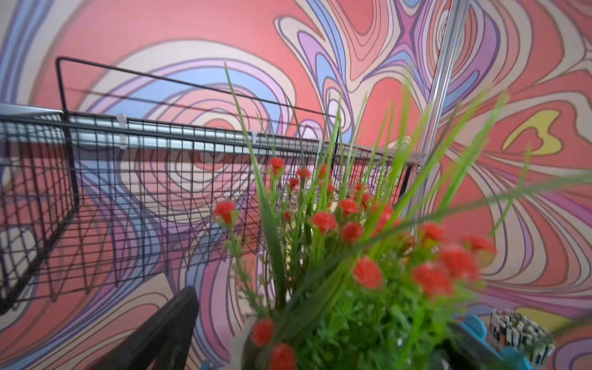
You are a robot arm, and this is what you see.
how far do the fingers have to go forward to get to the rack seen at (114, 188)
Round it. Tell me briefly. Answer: Close to 17 centimeters.
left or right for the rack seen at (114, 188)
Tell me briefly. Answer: Left, no doubt.
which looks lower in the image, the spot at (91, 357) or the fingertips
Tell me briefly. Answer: In the image, the spot at (91, 357) appears lower than the fingertips.
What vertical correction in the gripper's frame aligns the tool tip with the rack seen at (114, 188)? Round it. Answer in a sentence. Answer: It's 4 centimeters down in the gripper's frame.
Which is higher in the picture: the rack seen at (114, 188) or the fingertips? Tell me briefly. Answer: The rack seen at (114, 188) is higher in the picture.
